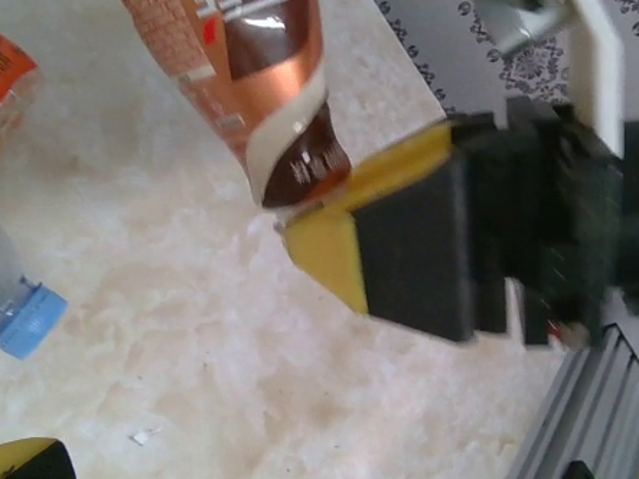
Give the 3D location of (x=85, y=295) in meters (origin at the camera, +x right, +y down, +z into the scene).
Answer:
(-0.121, 0.029, 0.300)

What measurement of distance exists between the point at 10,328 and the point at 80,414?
0.065m

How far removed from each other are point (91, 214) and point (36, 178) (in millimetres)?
32

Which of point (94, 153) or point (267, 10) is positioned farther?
point (94, 153)

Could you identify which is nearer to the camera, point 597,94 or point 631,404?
point 597,94

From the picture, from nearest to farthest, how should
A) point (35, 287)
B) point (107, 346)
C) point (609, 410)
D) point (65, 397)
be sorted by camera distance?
point (35, 287)
point (65, 397)
point (107, 346)
point (609, 410)

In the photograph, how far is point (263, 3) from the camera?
0.542ft

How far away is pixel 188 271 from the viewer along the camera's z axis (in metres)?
0.341

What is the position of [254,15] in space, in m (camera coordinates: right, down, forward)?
(-0.018, -0.064, 0.165)

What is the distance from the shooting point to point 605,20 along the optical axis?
0.149 metres

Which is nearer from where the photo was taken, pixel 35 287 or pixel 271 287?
pixel 35 287

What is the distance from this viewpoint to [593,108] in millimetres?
156

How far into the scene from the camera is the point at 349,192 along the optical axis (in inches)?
7.89

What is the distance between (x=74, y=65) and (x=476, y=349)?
36.7 centimetres

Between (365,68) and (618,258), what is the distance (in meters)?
0.404

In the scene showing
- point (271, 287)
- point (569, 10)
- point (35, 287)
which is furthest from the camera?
point (271, 287)

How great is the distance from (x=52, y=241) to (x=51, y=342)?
5.3cm

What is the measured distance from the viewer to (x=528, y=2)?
15.2 centimetres

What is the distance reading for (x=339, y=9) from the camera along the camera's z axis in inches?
21.36

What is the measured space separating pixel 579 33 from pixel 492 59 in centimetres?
49.6

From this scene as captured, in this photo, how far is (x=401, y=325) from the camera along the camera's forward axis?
17.8cm

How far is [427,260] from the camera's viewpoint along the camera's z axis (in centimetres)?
16.7

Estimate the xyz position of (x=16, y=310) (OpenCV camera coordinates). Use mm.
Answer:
(-123, 29, 236)
